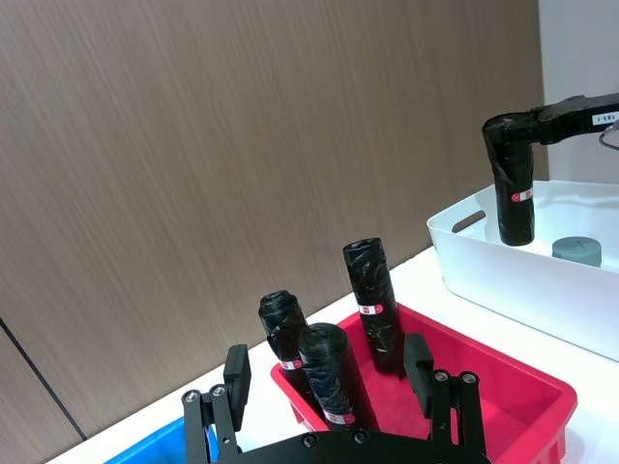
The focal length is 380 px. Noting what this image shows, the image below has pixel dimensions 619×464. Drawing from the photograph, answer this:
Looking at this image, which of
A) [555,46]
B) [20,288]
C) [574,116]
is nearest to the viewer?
[574,116]

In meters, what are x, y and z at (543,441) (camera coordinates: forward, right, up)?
(0.269, 0.165, -0.153)

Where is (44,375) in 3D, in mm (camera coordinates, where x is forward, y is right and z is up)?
(475, -336, -188)

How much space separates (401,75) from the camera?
25.05 inches

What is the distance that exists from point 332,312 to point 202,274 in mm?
225

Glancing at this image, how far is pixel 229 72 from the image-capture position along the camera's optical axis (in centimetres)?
51.3

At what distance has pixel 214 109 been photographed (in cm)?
51.4

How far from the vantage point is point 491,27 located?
2.310ft

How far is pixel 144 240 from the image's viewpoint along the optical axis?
502mm

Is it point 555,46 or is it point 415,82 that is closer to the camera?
point 415,82

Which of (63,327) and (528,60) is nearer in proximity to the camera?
(63,327)

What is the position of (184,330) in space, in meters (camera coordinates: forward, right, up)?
(0.548, -0.183, -0.150)

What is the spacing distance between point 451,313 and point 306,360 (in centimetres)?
32.0

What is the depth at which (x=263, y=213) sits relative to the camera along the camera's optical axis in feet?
1.874

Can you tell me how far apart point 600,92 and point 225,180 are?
0.710 m

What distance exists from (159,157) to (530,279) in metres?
0.474

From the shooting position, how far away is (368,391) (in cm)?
44.8

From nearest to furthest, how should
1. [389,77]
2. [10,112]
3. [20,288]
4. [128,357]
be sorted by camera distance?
[10,112], [20,288], [128,357], [389,77]

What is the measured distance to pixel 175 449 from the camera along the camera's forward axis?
1.262ft

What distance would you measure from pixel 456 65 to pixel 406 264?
0.372 meters

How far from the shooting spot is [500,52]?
28.56 inches

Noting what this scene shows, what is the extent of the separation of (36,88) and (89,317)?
0.281m

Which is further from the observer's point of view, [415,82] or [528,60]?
[528,60]
